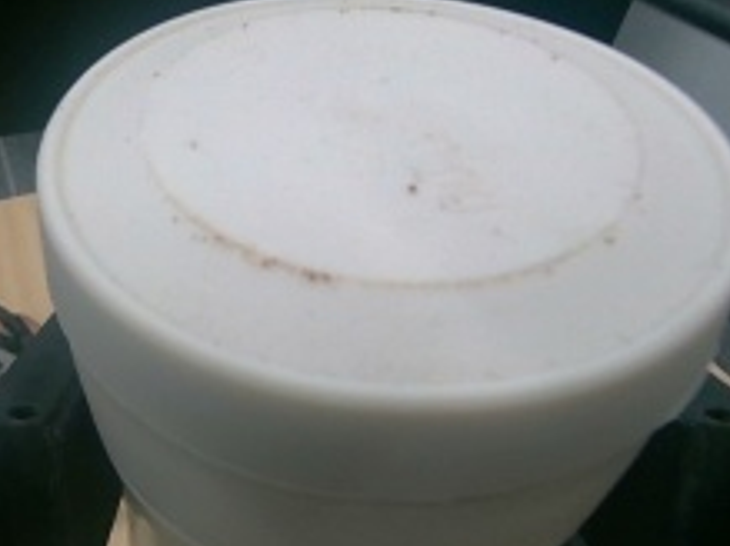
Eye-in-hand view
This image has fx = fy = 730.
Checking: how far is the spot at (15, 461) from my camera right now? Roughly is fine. 7 centimeters
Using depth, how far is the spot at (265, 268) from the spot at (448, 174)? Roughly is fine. 2 centimeters
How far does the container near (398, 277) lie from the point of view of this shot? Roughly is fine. 5 centimeters
